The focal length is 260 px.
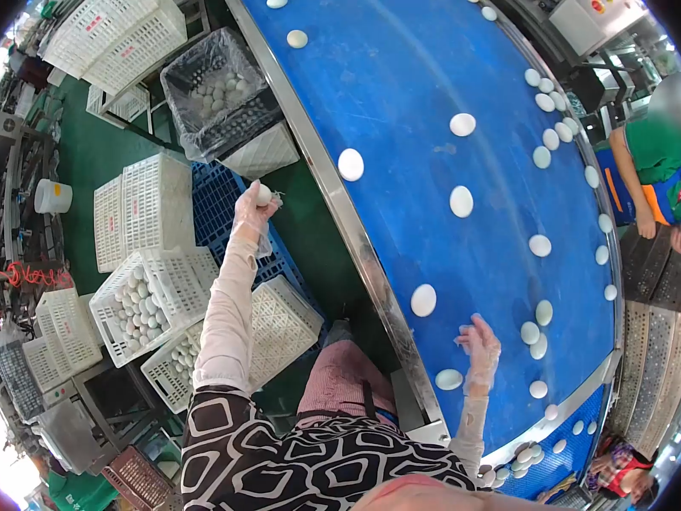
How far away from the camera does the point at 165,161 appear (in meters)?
0.940

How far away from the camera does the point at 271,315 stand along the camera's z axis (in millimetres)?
973

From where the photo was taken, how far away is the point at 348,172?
17.72 inches

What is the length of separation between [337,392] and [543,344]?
52.9 centimetres

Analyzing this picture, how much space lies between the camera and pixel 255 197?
1.658 ft

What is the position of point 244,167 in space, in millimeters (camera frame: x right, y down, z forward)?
(-453, -418, 1131)

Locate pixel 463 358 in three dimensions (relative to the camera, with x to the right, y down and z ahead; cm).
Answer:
(26.8, 22.2, 49.2)

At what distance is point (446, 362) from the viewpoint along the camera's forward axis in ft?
1.615

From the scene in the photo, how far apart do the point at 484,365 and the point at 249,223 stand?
515 mm

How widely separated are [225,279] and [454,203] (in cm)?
43.4

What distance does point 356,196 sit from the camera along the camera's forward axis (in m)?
0.486

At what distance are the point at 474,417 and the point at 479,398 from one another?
3.8 cm

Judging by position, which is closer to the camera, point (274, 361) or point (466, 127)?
point (466, 127)

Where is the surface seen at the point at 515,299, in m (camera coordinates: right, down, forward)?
(0.398, 0.099, 0.491)

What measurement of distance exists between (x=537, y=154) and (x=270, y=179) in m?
1.318

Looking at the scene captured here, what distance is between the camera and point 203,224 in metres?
1.224

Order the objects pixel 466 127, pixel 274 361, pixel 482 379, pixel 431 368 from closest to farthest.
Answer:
pixel 482 379, pixel 466 127, pixel 431 368, pixel 274 361

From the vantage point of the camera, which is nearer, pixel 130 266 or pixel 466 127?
pixel 466 127

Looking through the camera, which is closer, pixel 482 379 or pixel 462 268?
pixel 482 379

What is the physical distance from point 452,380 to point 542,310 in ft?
0.902

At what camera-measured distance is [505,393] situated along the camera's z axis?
49.6 cm

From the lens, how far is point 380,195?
48.6 centimetres

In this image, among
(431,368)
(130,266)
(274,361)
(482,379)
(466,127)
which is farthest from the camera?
(274,361)
